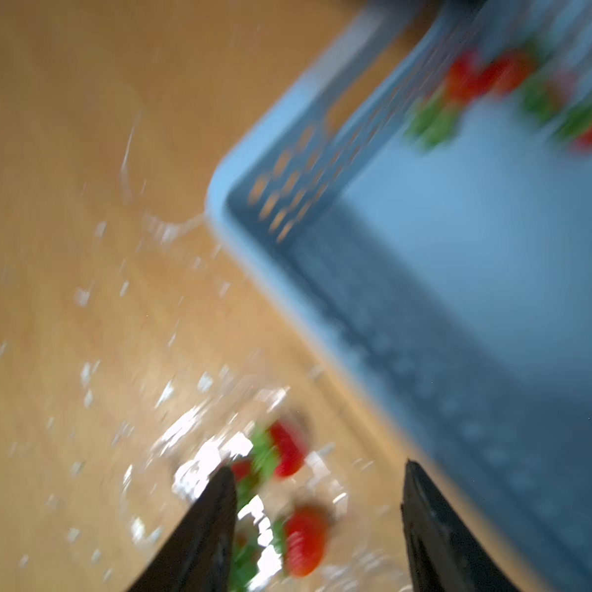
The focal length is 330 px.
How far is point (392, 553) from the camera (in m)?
0.179
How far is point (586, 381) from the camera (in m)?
0.179
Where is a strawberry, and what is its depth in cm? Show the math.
Position in the image: (302, 529)
Edges: (275, 545), (327, 538)
Apparent size = √((327 − 275)² + (545 − 538)²) = 52 px
Real size ≈ 2.9 cm
Depth = focal length × real size ÷ apparent size = 330 × 2.9 ÷ 52 = 18.4 cm
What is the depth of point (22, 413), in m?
0.225
